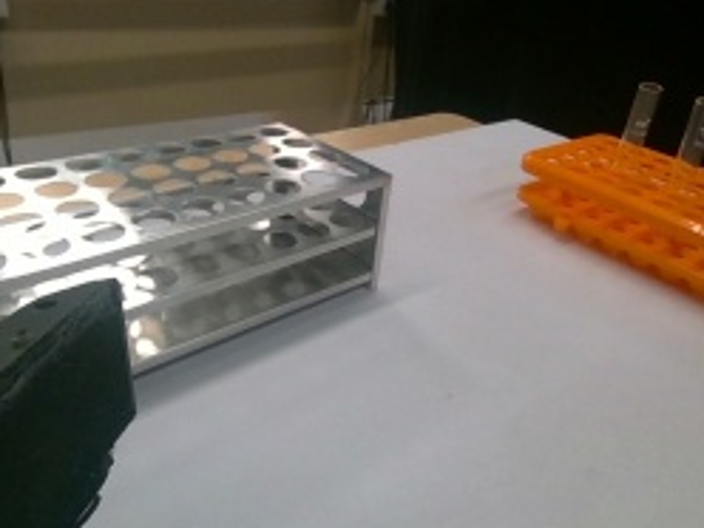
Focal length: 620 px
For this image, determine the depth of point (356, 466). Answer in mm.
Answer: 255mm
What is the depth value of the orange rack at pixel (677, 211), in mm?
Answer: 407mm
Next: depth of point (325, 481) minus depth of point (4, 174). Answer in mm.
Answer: -50mm
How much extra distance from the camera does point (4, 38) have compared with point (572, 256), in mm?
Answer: 947mm
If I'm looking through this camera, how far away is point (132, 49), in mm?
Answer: 1566mm
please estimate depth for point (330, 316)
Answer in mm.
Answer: 349mm
